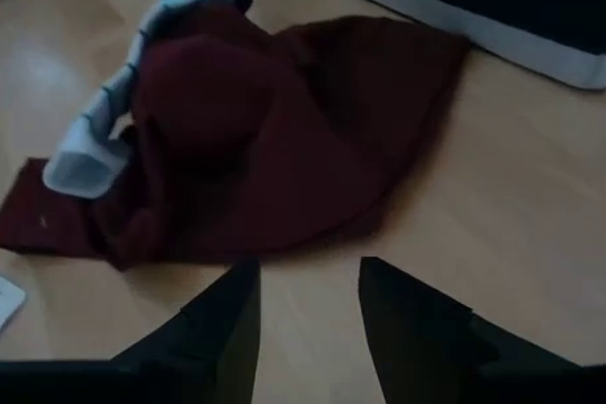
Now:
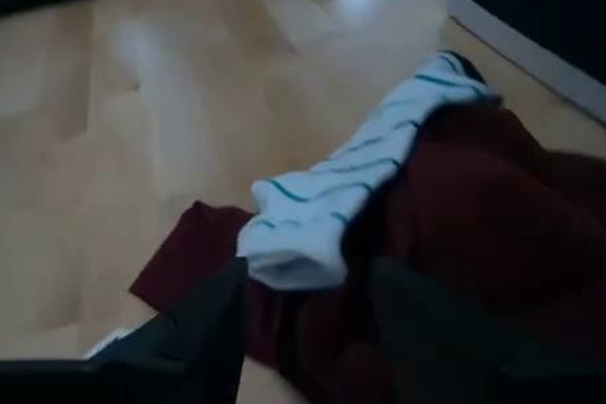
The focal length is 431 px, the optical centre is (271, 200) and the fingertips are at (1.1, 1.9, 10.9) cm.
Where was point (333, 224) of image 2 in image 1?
[81, 122]
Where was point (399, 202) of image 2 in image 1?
[138, 96]
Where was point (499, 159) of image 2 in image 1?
[207, 41]
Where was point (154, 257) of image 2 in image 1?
[1, 210]
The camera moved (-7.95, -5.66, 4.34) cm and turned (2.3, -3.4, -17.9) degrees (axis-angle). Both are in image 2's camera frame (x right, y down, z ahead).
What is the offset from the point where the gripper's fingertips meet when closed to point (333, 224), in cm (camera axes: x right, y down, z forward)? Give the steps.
In image 1: (81, 122)
Lens distortion: small
Corrected for the turn = (81, 122) rotated by (-2.3, 3.4, 17.9) degrees = (141, 92)
Disparity in x = 141 - 333 = -192 px
Pixels from centre = 141 - 271 = -130 px
Depth = (focal length * move right - pixels from centre * move ahead) / disparity = (431 * (-7.95) - (-130) * 4.34) / (-192) = (-3426.45 - (-564.2)) / (-192) = -2862.25 / (-192) = 14.9 cm
Right of the camera = (x - centre x) * depth / focal length = (333 - 271) * 14.9 / 431 = 2.1 cm
Down from the camera = (y - centre y) * depth / focal length = (224 - 200) * 14.9 / 431 = 0.8 cm
Offset = (right, down, depth) - fingertips = (2.1, 0.8, 14.9) - (1.1, 1.9, 10.9) = (1.0, -1.1, 4.0) cm
Is that point where the fingertips would close? no
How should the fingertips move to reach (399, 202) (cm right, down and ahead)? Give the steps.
In image 1: (138, 96)
Lens distortion: small
Corrected for the turn = (138, 96) rotated by (-2.3, 3.4, 17.9) degrees = (201, 84)
Disparity in x = 201 - 399 = -198 px
Pixels from centre = 201 - 271 = -70 px
Depth = (focal length * move right - pixels from centre * move ahead) / disparity = (431 * (-7.95) - (-70) * 4.34) / (-198) = (-3426.45 - (-303.8)) / (-198) = -3122.65 / (-198) = 15.8 cm
Right of the camera = (x - centre x) * depth / focal length = (399 - 271) * 15.8 / 431 = 4.7 cm
Down from the camera = (y - centre y) * depth / focal length = (202 - 200) * 15.8 / 431 = 0.1 cm
Offset = (right, down, depth) - fingertips = (4.7, 0.1, 15.8) - (1.1, 1.9, 10.9) = (3.6, -1.8, 4.9) cm
Is that point where the fingertips would close? no
